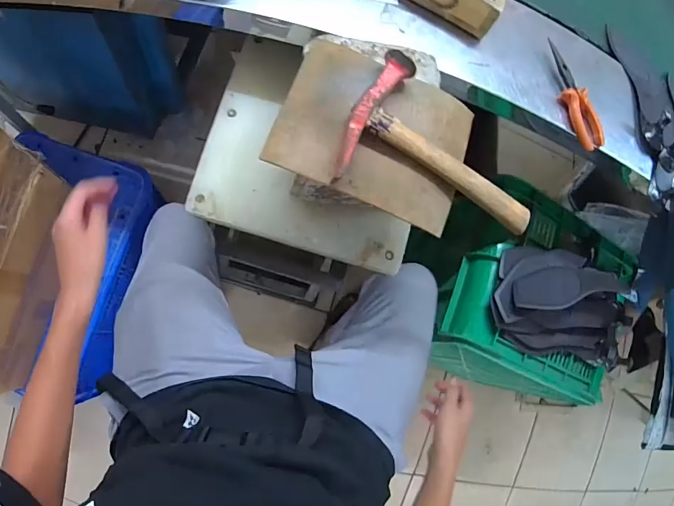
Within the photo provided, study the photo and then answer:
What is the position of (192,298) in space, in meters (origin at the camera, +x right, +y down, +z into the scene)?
(-0.188, 0.060, 0.553)

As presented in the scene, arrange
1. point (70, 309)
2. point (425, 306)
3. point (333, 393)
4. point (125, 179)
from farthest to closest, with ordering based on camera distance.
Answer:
1. point (125, 179)
2. point (425, 306)
3. point (333, 393)
4. point (70, 309)

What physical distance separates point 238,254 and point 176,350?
0.573 meters

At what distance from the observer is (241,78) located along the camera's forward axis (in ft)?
1.828

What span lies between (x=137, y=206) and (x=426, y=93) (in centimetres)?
68.7

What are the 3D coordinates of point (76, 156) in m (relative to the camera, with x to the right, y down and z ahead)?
(-0.585, -0.225, 0.859)

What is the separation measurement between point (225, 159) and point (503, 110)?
0.561 meters

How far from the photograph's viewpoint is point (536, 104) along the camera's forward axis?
51.7cm

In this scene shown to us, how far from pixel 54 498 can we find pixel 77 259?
0.834ft

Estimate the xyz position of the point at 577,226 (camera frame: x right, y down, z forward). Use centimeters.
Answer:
(47.1, -4.9, 76.1)

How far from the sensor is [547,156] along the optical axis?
1.526 metres

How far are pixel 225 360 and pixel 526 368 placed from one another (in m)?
0.512

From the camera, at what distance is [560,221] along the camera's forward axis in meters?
0.752

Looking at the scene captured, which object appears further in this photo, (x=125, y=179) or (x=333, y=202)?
(x=125, y=179)

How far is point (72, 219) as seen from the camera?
1.351 ft

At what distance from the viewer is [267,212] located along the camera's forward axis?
536 mm

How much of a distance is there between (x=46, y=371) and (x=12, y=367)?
1.523ft

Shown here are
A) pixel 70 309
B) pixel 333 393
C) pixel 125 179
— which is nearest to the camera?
pixel 70 309

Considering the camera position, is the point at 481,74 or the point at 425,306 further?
the point at 425,306

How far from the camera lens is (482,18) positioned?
18.56 inches

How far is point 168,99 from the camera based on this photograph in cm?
98.1

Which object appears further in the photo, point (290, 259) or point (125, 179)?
point (290, 259)

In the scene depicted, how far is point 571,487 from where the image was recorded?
130.2cm
